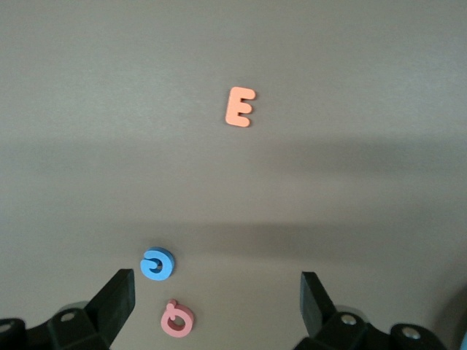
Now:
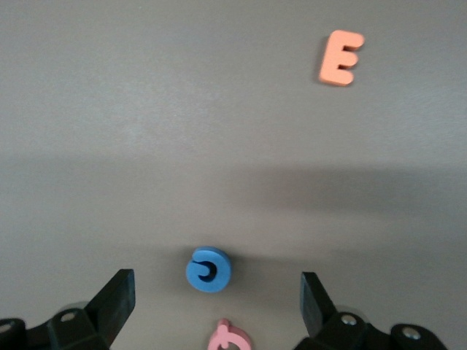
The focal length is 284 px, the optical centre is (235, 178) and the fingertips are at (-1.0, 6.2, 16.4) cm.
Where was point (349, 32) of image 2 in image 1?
[244, 88]
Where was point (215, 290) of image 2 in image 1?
[162, 278]
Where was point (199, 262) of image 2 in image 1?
[149, 259]
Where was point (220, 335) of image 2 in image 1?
[168, 310]
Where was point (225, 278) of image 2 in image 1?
[169, 270]
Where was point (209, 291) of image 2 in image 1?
[158, 279]
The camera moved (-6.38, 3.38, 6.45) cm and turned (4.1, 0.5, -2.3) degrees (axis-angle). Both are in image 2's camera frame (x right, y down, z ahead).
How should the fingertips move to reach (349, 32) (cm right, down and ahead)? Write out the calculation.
Match in image 1: (244, 88)
Lens distortion: small
Corrected for the turn = (244, 88) rotated by (-4.1, -0.5, 2.3) degrees = (244, 110)
Parallax in x = 244 - 349 = -105 px
Pixels from centre = 244 - 235 = 9 px
Depth = (focal length * move right - pixels from centre * move ahead) / parallax = (284 * (-6.38) - 9 * 6.45) / (-105) = (-1811.92 - 58.05) / (-105) = -1869.97 / (-105) = 17.8 cm
Right of the camera: about 7.2 cm
Down from the camera: about -9.3 cm
From the fingertips = (right, down, depth) - fingertips = (7.2, -9.3, 17.8) - (-1.0, 6.2, 16.4) = (8.2, -15.5, 1.4) cm
Would closing now pinch that exact spot? no
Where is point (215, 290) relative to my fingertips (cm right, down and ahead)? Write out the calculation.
Match in image 1: (162, 278)
Lens distortion: small
Corrected for the turn = (162, 278) rotated by (-4.1, -0.5, 2.3) degrees = (153, 299)
Parallax in x = 153 - 215 = -62 px
Pixels from centre = 153 - 235 = -82 px
Depth = (focal length * move right - pixels from centre * move ahead) / parallax = (284 * (-6.38) - (-82) * 6.45) / (-62) = (-1811.92 - (-528.9)) / (-62) = -1283.02 / (-62) = 20.7 cm
Right of the camera = (x - centre x) * depth / focal length = (215 - 235) * 20.7 / 284 = -1.5 cm
Down from the camera = (y - centre y) * depth / focal length = (290 - 178) * 20.7 / 284 = 8.2 cm
From the fingertips = (right, down, depth) - fingertips = (-1.5, 8.2, 20.7) - (-1.0, 6.2, 16.4) = (-0.5, 2.0, 4.3) cm
Would closing now pinch that exact spot? no
